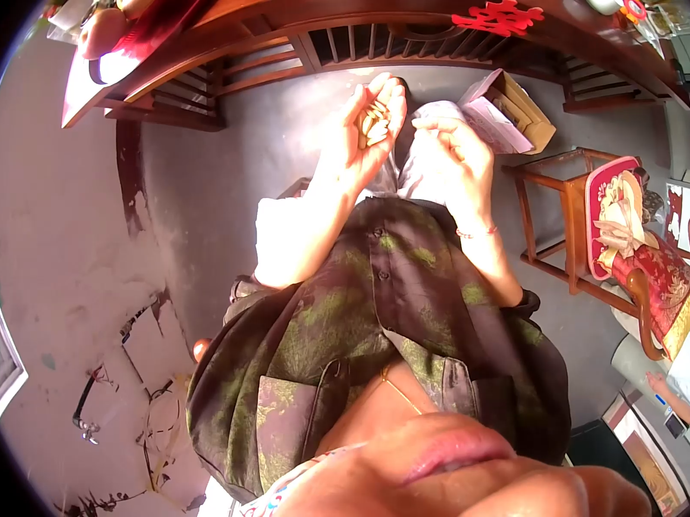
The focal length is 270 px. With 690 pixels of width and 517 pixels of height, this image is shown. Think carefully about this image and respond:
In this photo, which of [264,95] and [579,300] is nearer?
[264,95]

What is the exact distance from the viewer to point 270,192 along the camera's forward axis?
39.20 inches

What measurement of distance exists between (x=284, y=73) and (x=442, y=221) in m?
0.896

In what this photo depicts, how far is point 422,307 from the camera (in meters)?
0.258

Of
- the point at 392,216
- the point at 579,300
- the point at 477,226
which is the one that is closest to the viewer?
the point at 477,226

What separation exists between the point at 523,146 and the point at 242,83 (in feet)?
3.482

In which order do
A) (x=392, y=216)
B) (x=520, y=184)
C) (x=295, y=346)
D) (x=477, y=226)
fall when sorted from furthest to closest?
1. (x=520, y=184)
2. (x=392, y=216)
3. (x=477, y=226)
4. (x=295, y=346)

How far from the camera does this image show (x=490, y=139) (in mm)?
806

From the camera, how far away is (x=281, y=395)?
0.585ft

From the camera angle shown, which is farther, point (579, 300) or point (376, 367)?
point (579, 300)

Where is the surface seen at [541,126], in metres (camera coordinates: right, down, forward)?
(0.664, -0.459, 0.639)

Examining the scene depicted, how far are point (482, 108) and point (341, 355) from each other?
0.808m

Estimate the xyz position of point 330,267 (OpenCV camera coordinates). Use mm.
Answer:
(-16, 10, 308)

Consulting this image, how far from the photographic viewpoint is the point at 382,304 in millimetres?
266

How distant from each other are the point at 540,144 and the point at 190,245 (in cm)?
144.7

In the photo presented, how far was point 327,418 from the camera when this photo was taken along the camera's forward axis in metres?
0.165

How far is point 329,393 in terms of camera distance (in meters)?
0.176

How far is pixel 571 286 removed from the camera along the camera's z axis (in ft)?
2.128

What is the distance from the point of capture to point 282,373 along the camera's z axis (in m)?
0.215

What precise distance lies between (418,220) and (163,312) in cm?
124.9

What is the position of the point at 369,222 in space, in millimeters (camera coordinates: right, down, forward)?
(34, -50, 366)

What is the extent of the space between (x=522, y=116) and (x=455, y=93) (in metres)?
0.279

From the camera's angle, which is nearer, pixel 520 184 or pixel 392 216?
pixel 392 216
